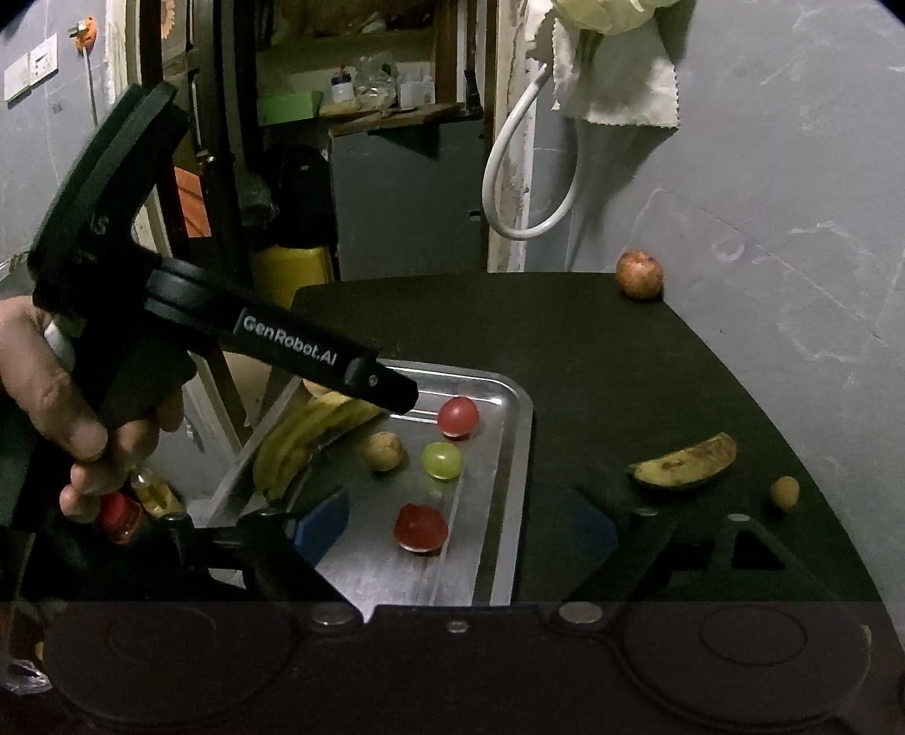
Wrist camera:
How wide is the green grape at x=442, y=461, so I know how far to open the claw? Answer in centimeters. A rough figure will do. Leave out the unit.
3
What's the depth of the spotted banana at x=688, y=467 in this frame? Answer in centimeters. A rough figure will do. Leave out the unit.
27
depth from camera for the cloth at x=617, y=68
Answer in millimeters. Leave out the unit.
408
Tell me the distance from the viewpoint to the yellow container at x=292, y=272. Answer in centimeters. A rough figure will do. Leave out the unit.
159
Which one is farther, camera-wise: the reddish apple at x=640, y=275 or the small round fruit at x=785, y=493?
reddish apple
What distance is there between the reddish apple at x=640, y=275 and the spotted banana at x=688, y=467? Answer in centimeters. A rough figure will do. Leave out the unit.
30
